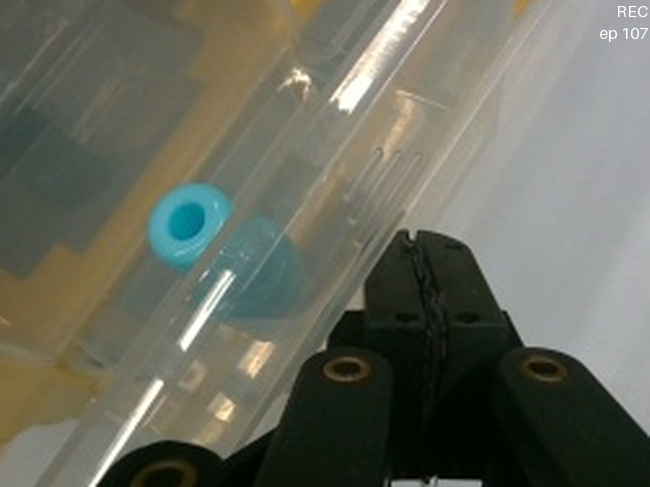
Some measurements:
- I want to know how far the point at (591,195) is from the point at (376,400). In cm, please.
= 33.0
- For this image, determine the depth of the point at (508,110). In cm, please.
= 38.5
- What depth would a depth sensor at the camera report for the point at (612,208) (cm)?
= 34.5
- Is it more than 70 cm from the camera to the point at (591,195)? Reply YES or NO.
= NO
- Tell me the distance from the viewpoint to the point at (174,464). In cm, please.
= 6.1
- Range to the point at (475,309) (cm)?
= 8.5
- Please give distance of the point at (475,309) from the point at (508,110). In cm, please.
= 33.3
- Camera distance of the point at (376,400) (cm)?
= 6.8
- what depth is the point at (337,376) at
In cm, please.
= 7.4
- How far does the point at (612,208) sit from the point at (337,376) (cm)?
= 32.7
